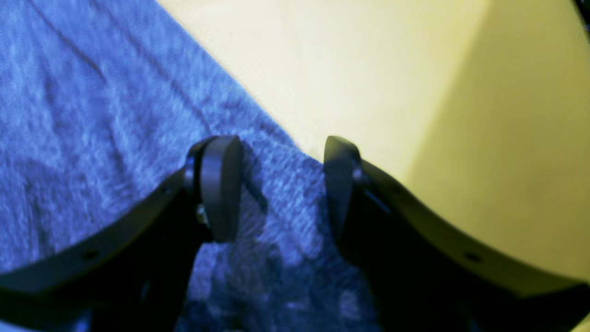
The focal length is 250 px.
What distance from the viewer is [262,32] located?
0.434ft

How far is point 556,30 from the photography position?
125mm

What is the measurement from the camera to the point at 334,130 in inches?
5.00

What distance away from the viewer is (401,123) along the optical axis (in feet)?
0.412

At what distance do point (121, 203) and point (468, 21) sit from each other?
0.200 meters

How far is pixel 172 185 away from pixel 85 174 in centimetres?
8.6

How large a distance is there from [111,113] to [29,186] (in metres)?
0.061

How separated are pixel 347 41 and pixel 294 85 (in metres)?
0.035

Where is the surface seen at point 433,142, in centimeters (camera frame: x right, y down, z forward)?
(6.8, -1.2, 12.4)

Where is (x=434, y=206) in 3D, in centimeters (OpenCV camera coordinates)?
(6.8, 2.0, 12.2)

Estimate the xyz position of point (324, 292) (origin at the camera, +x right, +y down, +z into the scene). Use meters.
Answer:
(0.013, 0.054, 0.108)

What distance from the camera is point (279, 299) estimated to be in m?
0.110

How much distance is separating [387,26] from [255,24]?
0.224 feet

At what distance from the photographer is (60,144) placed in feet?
0.440

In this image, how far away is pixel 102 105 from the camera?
0.436ft

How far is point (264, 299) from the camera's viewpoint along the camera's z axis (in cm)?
11.0

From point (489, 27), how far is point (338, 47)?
0.077 m

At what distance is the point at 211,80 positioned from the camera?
0.430 feet
